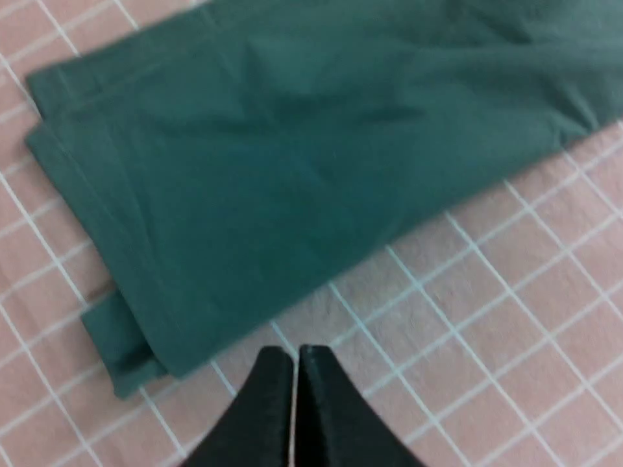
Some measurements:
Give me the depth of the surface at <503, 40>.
16.0 in
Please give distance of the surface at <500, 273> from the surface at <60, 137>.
12.6 in
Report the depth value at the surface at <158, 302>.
14.8 in
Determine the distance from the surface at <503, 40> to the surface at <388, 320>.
8.0 in
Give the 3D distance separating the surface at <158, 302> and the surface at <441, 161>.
8.3 in
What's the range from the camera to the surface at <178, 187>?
15.6 in
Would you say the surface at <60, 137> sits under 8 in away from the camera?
no
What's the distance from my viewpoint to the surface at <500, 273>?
15.9 in
